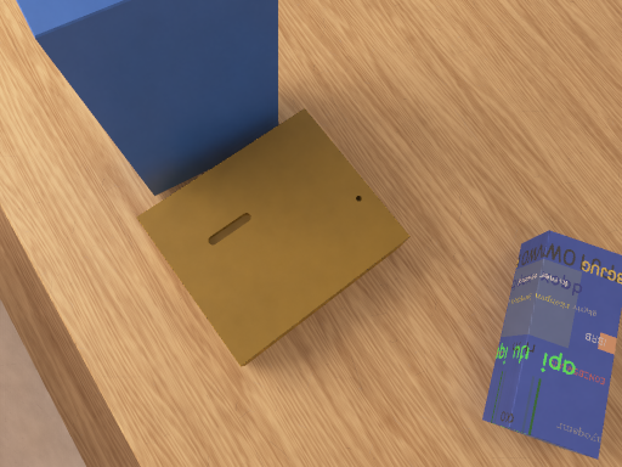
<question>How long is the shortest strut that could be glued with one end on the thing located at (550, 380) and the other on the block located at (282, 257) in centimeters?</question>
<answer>10.7</answer>
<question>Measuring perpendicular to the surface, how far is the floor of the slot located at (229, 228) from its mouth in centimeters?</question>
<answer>0.5</answer>
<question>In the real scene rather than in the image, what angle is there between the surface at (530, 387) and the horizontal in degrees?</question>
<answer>0</answer>
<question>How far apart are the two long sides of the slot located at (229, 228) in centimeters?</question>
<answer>0.7</answer>
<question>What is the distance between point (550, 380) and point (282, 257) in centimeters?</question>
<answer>22.3</answer>
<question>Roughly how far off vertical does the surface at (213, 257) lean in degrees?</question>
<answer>90</answer>
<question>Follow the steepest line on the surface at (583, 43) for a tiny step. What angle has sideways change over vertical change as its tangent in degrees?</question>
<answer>90</answer>
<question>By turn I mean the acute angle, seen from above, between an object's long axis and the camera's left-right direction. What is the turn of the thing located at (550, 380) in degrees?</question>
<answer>71</answer>
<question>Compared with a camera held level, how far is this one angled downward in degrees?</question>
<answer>74</answer>
